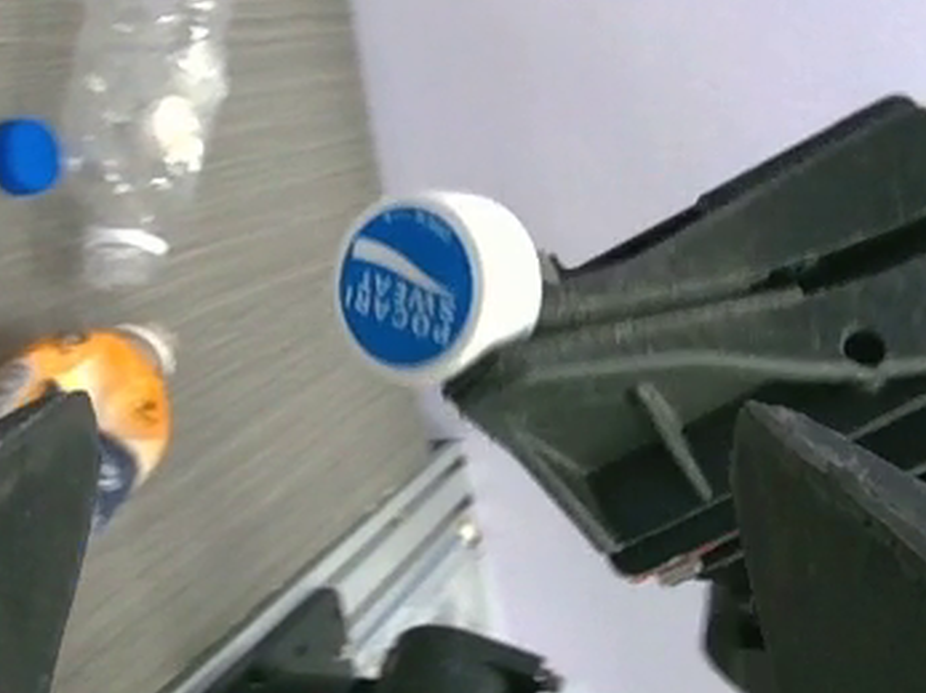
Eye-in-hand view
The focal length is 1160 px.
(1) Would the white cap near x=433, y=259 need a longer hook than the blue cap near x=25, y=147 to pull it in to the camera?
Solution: no
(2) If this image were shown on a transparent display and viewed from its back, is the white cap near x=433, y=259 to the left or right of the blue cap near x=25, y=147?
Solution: left
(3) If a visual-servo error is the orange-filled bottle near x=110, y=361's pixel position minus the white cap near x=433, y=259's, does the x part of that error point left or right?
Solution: left
